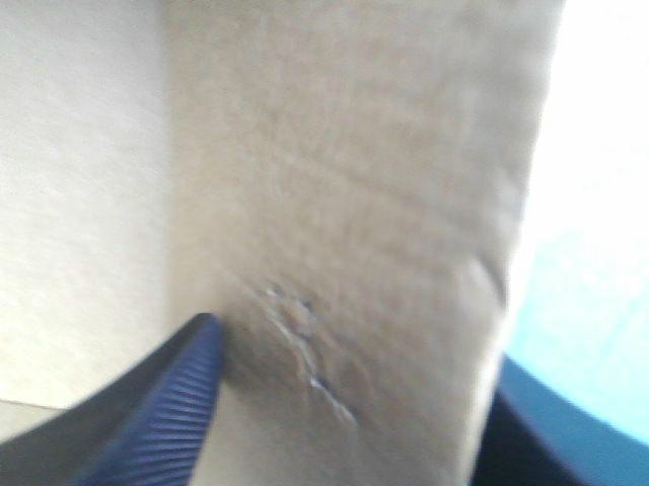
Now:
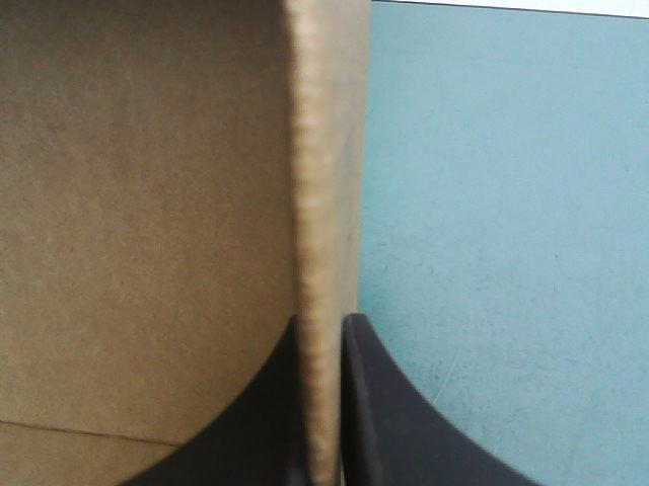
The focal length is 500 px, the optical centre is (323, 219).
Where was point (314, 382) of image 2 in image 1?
moved
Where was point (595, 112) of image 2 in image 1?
out of view
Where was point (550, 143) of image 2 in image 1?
out of view
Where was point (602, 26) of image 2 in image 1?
out of view
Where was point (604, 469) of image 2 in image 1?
out of view
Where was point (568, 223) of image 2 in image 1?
out of view
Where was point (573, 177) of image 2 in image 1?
out of view
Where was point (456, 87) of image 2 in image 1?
out of view
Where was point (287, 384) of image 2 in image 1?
on the gripper
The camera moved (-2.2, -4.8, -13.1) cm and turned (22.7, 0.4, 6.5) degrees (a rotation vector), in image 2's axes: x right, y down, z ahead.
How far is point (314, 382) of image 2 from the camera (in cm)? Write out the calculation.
In image 1: it moved, so can't triangulate
Depth ≈ 8.7 cm
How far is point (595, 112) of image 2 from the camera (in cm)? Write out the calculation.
In image 1: out of view, so can't triangulate
Depth ≈ 39.0 cm
